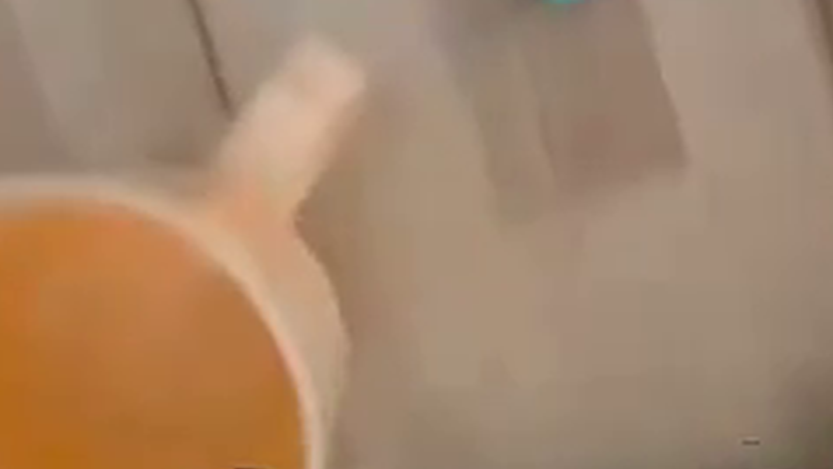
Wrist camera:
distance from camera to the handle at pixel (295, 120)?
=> about 10.1in
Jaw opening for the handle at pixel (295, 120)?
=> about 0.9in
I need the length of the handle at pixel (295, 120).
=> about 1.5in
